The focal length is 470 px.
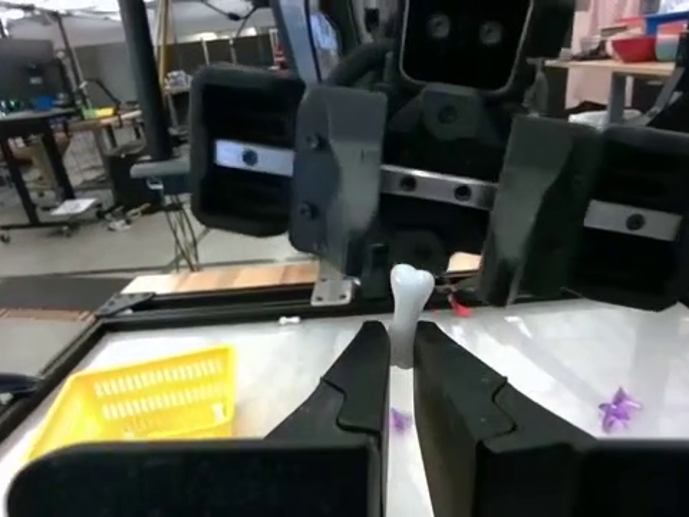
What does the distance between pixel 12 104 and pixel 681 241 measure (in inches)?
169.19

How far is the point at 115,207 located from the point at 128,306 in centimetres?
361.5

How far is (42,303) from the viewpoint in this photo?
2645 mm

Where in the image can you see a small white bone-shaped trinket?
(408, 293)

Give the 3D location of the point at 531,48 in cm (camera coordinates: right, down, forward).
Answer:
(6.7, -7.5, 16.3)

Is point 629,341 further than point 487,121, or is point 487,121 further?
point 629,341

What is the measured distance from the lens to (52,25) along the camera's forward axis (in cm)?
449.2

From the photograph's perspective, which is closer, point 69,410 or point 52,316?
point 69,410

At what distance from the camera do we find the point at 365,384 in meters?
0.074

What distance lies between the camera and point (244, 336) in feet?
1.866

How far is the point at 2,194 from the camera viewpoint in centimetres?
493.8

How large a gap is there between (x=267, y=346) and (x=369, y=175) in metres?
0.434

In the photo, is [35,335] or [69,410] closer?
[69,410]

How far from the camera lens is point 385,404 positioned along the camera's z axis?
68 mm

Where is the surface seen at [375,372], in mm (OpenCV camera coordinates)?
(5, 19, 78)

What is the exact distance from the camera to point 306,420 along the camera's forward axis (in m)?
0.063

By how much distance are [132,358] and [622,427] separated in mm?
514

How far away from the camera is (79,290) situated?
2731 millimetres
